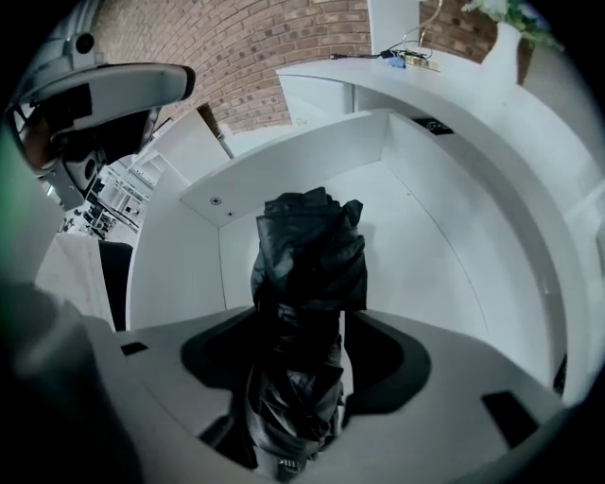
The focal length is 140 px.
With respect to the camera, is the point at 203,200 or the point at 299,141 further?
the point at 203,200

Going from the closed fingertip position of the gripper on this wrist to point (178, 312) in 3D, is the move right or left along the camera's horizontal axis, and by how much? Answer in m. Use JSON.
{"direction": "left", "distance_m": 0.107}

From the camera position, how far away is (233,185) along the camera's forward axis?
162 mm

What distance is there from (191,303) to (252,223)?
0.131 metres

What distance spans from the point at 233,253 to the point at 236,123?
1.324 m

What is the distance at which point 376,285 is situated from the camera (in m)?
0.135

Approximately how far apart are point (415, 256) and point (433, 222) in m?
0.055

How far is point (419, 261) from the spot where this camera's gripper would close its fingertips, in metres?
0.140

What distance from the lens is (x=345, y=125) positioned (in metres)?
0.137

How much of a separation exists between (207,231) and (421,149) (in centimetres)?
29.0

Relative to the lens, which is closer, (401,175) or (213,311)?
(213,311)

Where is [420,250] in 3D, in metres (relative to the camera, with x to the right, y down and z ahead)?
(0.132, 0.011, 0.136)

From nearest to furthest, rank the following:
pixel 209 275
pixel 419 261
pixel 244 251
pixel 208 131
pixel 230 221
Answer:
pixel 419 261, pixel 209 275, pixel 244 251, pixel 230 221, pixel 208 131

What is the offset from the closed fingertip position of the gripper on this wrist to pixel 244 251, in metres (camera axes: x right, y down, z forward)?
(-0.075, -0.037, 0.082)

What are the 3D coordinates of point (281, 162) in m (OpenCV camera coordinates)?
(-0.027, -0.094, 0.157)

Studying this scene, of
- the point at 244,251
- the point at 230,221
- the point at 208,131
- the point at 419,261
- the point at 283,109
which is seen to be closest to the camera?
the point at 419,261

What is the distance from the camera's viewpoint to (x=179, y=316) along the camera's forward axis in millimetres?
96

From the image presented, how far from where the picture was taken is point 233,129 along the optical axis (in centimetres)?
99.4

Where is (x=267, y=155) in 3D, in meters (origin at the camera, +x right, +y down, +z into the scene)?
(-0.040, -0.095, 0.144)

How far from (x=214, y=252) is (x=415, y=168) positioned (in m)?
0.285

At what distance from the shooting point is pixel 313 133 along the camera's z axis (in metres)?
0.138

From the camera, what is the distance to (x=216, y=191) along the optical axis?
6.27 inches

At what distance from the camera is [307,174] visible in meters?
0.185

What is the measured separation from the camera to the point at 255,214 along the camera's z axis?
20.8cm

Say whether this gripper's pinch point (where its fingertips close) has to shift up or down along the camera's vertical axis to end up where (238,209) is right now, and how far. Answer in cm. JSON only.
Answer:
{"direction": "up", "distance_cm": 9.9}

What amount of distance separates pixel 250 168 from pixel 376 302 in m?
0.201
